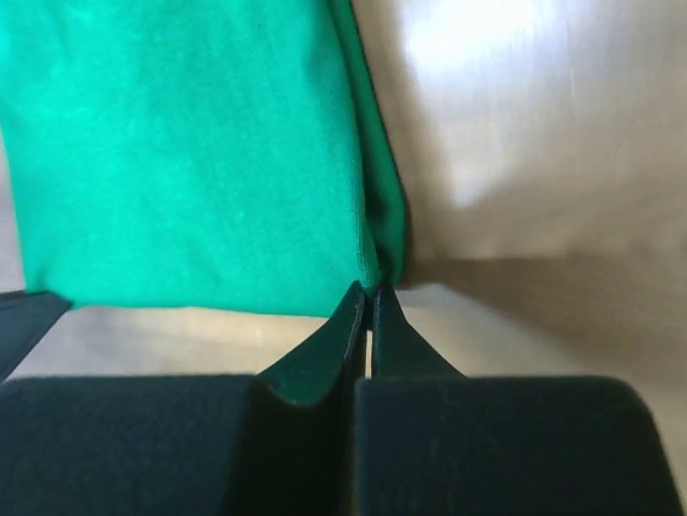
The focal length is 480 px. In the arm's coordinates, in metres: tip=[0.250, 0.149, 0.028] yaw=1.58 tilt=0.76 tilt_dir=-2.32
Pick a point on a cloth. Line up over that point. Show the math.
Cloth: pixel (198, 153)
Spot straight below the gripper: (403, 271)
Error right in the picture ≈ -0.083 m
Error up in the picture ≈ 0.033 m
Picture right, in the arm's axes = (cos(yaw), sin(yaw)) = (cos(1.58), sin(1.58)) = (-0.009, 1.000)
Picture up, in the arm's axes = (-sin(yaw), cos(yaw)) = (-1.000, -0.009)
Move = error right × picture right + error up × picture up = -0.083 × (-0.009, 1.000) + 0.033 × (-1.000, -0.009) = (-0.032, -0.083) m
New position = tip + move = (0.250, 0.149) + (-0.032, -0.083) = (0.218, 0.066) m
Length of the move = √((-0.032)² + (-0.083)²) = 0.089 m
Lined up already (within 0.02 m)? 0.089 ≥ 0.02, so no
